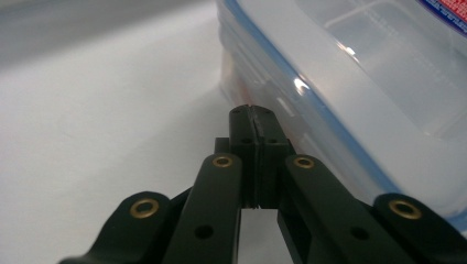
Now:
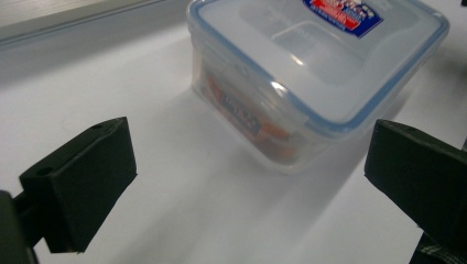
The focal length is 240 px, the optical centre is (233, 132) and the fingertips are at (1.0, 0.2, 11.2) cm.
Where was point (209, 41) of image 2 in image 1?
[245, 43]
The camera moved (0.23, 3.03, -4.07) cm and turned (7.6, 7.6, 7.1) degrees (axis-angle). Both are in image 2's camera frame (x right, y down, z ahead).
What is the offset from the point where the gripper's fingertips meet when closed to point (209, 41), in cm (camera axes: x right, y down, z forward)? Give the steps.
Match in image 1: (245, 43)
Lens distortion: small
With the camera's turn undone = (245, 43) rotated by (-7.6, -7.6, -7.1) degrees = (204, 79)
Parallax in y = 79 - 41 = 38 px
Pixels from centre = 79 - 132 = -53 px
Depth = (focal length · move down - pixels from centre · move ahead) / parallax = (240 · 3.03 - (-53) · (-4.07)) / 38 = (727.2 - 215.71) / 38 = 511.49 / 38 = 13.5 cm
Right of the camera = (x - centre x) · depth / focal length = (209 - 233) · 13.5 / 240 = -1.4 cm
Down from the camera = (y - centre y) · depth / focal length = (41 - 132) · 13.5 / 240 = -5.1 cm
From the fingertips = (right, down, depth) - fingertips = (-1.4, -5.1, 13.5) - (1.0, 0.2, 11.2) = (-2.4, -5.3, 2.3) cm
Would closing now pinch that exact spot? no
